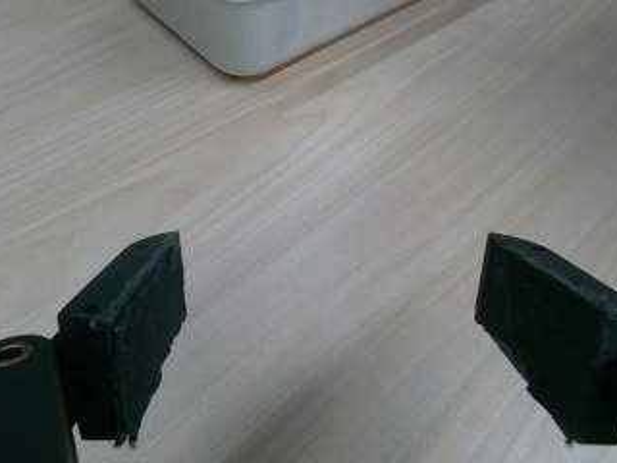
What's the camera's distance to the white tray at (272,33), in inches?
Depth: 8.1 in.
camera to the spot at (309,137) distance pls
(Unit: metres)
Roughly 0.210 m.
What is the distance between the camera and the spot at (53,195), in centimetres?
The camera is 18.1 cm from the spot at (53,195).
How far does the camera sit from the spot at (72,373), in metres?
Depth: 0.066 m.
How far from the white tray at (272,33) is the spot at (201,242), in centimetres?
Around 11.1 cm, point to point.
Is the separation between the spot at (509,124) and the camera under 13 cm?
No
